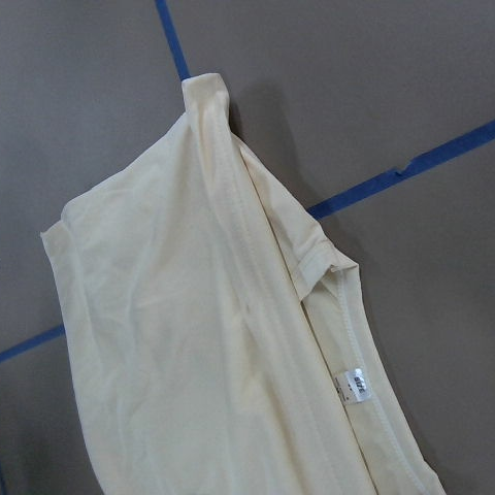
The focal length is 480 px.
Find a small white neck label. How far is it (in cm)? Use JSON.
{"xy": [352, 387], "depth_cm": 30.1}
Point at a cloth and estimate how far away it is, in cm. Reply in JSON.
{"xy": [215, 319], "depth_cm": 34.9}
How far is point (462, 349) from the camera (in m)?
0.278
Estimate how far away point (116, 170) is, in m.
0.412
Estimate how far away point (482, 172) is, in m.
0.270
